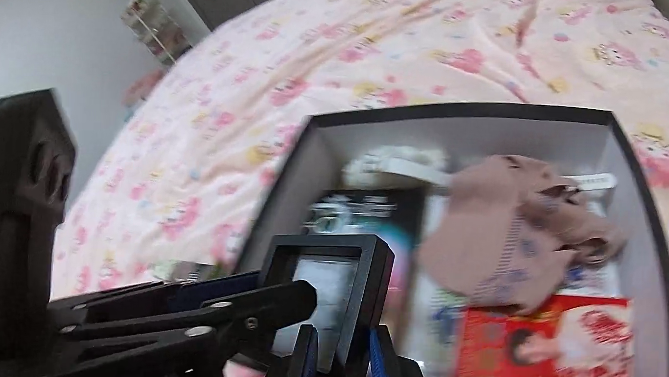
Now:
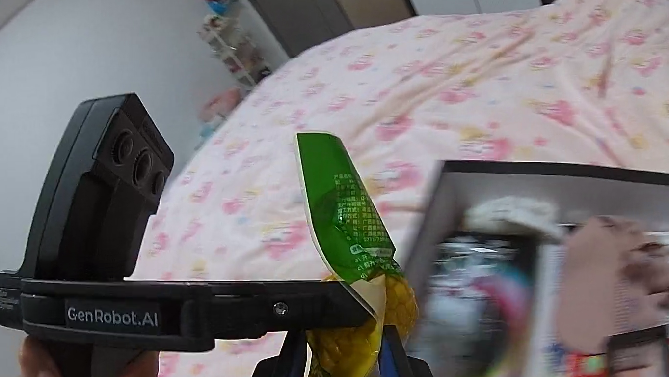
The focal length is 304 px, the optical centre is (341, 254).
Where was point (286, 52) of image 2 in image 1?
[209, 29]
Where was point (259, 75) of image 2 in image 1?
[180, 55]
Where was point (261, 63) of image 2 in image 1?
[184, 42]
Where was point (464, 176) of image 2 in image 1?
[338, 129]
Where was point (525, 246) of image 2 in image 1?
[408, 200]
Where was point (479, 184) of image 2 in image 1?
[357, 137]
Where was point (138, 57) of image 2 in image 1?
[61, 50]
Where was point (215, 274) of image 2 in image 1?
[121, 263]
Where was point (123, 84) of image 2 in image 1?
[48, 79]
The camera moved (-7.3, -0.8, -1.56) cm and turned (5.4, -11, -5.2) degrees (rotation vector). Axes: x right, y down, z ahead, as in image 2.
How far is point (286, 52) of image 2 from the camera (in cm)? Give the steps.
In image 1: (209, 29)
Lens distortion: too large to triangulate
Depth ≈ 244.5 cm
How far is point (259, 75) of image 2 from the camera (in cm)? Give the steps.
In image 1: (180, 55)
Lens distortion: too large to triangulate
Depth ≈ 222.0 cm
